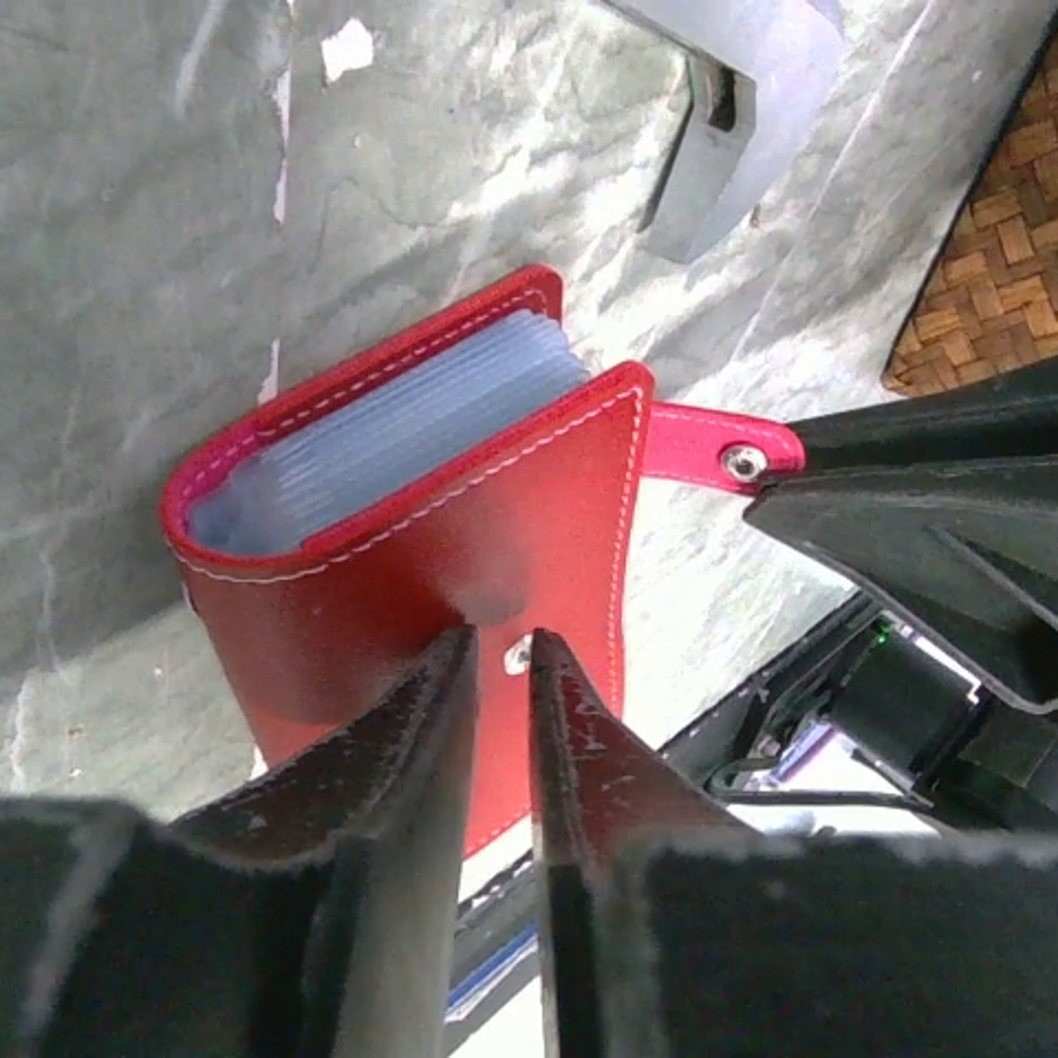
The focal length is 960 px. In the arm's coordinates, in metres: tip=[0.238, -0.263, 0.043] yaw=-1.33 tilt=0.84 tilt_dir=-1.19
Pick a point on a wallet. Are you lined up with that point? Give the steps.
Wallet: pixel (486, 549)
Spot straight below the gripper: (361, 540)
Offset right in the picture: about 0.000 m
Offset up in the picture: about 0.020 m
Picture right, in the arm's axes = (cos(yaw), sin(yaw)) = (cos(-1.33), sin(-1.33)) = (0.238, -0.971)
Picture up, in the arm's axes = (-sin(yaw), cos(yaw)) = (0.971, 0.238)
Move = offset right * picture right + offset up * picture up = 0.000 * (0.238, -0.971) + 0.020 * (0.971, 0.238) = (0.019, 0.005) m
Target = tip + move = (0.238, -0.263) + (0.019, 0.005) = (0.257, -0.258) m
Distance to move = sqrt(0.019^2 + 0.005^2) = 0.01965 m
Lined up (within 0.02 m)? 0.01965 < 0.02, so yes
